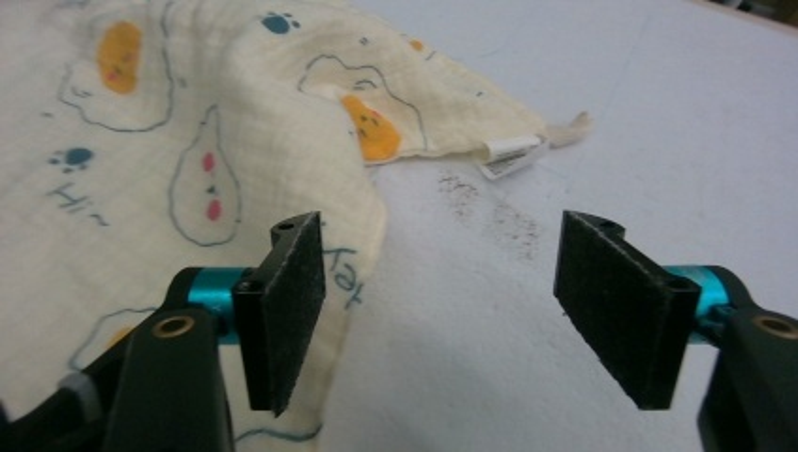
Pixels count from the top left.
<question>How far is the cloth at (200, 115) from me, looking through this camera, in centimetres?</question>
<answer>Approximately 18.0 centimetres.</answer>
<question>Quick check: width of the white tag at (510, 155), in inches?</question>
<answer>Approximately 0.6 inches.</answer>
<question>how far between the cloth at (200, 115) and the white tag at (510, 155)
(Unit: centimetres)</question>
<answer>Approximately 14.2 centimetres.</answer>
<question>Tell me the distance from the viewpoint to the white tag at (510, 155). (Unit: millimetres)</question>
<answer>Approximately 193 millimetres.</answer>
